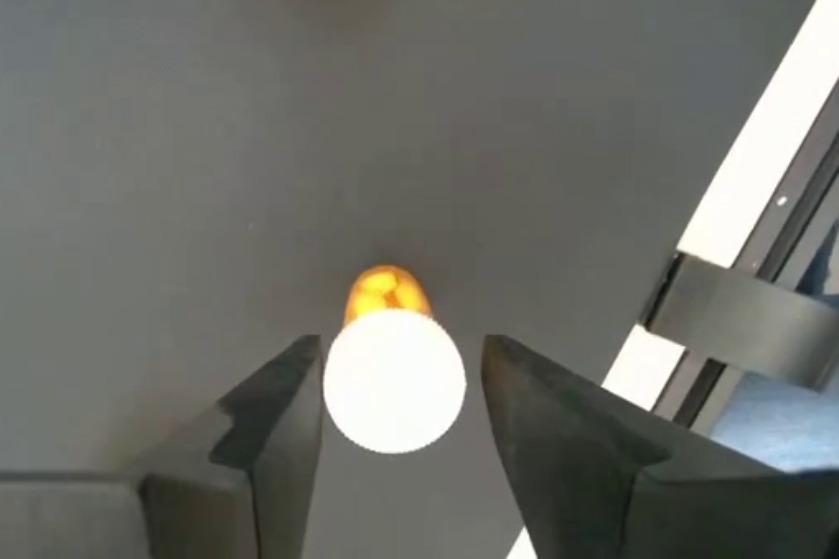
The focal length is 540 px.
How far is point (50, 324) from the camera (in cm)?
15.9
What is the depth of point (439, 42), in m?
0.141
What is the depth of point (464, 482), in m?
0.164
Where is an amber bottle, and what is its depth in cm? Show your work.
Location: (391, 370)
Endpoints: (334, 341), (465, 386)
Apparent span = √((465 − 334)² + (386 − 341)²) = 139 px
Physical span ≈ 2.5 cm
Distance from the camera = focal length × physical span ÷ apparent span = 540 × 2.5 ÷ 139 = 9.7 cm
